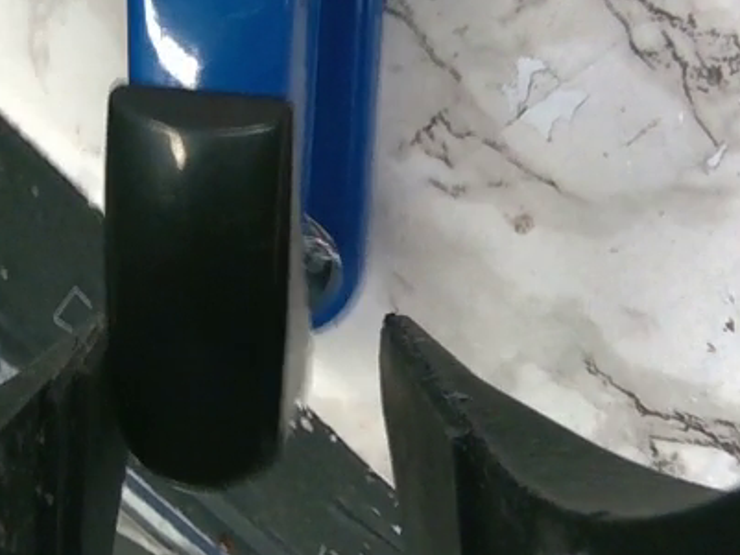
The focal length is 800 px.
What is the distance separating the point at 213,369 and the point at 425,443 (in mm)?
31

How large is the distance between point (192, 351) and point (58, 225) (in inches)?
3.51

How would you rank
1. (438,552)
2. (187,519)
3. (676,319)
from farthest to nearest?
(187,519), (676,319), (438,552)

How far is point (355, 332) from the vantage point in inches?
7.13

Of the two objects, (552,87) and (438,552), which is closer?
(438,552)

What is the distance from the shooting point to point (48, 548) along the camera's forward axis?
0.090 m

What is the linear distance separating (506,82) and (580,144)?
1.8cm

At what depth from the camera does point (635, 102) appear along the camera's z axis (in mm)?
144

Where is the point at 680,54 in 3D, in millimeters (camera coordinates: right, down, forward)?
(52, -38, 138)

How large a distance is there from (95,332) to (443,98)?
0.075 m

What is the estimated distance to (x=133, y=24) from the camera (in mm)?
100

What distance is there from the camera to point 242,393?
0.109m

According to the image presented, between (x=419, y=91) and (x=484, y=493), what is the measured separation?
0.305 feet

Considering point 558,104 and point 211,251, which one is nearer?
point 211,251

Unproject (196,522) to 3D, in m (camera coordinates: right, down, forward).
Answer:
(-0.049, 0.068, 0.223)

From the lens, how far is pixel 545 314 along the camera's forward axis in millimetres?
170

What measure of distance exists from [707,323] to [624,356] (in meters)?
0.017

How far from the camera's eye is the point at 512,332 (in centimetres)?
17.4

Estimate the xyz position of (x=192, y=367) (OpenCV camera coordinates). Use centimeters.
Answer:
(-2.4, 1.2, 10.8)

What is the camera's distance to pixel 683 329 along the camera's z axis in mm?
167

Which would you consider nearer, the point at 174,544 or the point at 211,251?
the point at 211,251

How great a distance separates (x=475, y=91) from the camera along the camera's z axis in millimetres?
147

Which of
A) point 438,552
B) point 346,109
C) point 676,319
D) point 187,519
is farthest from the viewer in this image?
point 187,519
